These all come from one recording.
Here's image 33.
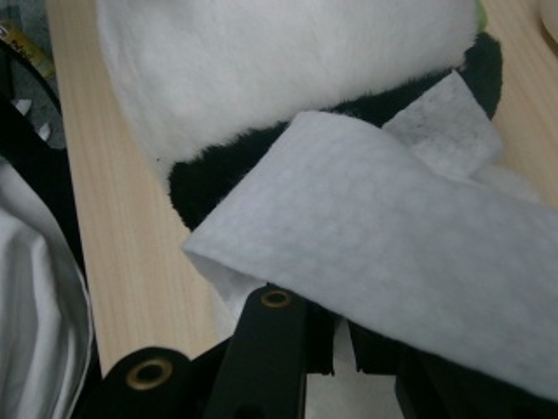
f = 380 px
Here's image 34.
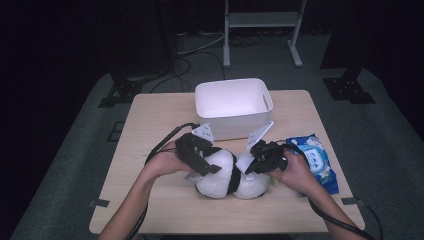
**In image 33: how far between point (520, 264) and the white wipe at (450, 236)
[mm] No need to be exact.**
The vector from point (520, 264) to the white wipe at (450, 236) has a length of 13 millimetres.

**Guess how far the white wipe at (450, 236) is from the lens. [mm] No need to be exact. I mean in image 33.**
The photo places the white wipe at (450, 236) at a depth of 68 millimetres.

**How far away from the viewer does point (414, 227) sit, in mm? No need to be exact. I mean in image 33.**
Looking through the camera, point (414, 227) is about 70 millimetres away.

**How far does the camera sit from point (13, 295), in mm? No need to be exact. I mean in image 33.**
In camera coordinates, point (13, 295) has a depth of 282 millimetres.

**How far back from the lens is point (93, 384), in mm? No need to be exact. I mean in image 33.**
The range from the camera to point (93, 384) is 316 millimetres.

